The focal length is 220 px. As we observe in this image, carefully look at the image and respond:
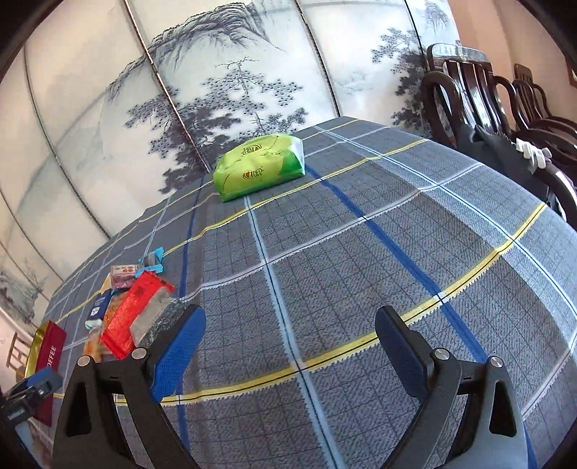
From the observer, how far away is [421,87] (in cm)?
62.8

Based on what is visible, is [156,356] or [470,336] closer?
[156,356]

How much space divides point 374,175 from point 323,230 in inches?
4.42

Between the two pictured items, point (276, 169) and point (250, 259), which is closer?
point (250, 259)

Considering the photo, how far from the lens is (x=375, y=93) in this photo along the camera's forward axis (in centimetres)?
66.5

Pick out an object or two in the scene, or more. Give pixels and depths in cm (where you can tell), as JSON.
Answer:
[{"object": "red packet", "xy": [135, 314]}, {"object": "green pack", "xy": [260, 166], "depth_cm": 30.2}]

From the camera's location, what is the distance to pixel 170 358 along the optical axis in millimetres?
68

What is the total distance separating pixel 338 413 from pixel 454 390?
7.9cm

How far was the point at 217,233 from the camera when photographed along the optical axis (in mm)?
281

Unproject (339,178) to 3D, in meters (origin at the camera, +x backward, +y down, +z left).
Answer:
(-0.279, -0.086, -0.066)

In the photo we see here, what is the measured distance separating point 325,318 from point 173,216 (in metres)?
0.375

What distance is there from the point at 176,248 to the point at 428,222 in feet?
1.054

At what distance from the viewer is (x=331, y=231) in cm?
21.2

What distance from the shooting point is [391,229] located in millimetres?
185

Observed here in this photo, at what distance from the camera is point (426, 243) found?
0.526 ft

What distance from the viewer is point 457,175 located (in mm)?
203

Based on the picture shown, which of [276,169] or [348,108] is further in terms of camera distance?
[348,108]

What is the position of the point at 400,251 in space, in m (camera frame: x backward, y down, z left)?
(-0.165, 0.006, -0.090)
